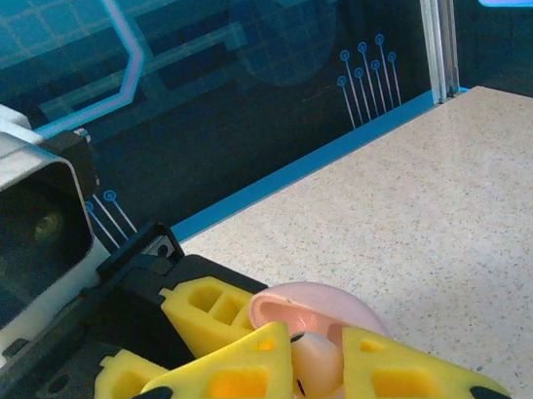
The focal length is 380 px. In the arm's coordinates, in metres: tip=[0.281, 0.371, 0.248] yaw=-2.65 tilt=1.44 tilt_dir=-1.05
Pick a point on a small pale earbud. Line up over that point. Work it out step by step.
Small pale earbud: at (317, 357)
Going straight down, the gripper lands at: (318, 346)
Offset right in the picture ~ 0.001 m
Offset up in the picture ~ -0.006 m
Picture right, in the arm's axes = (cos(yaw), sin(yaw)) = (cos(-2.65), sin(-2.65)) = (-0.882, -0.472)
Picture up, in the arm's axes = (-sin(yaw), cos(yaw)) = (0.472, -0.882)
Move = offset right * picture right + offset up * picture up = 0.001 * (-0.882, -0.472) + (-0.006) * (0.472, -0.882) = (-0.004, 0.005) m
Goal = tip + move = (0.281, 0.371) + (-0.004, 0.005) = (0.277, 0.376) m
Length of the move = sqrt((-0.004)**2 + 0.005**2) = 0.006 m
Lined up before moving (within 0.02 m)? 0.006 < 0.02, so yes
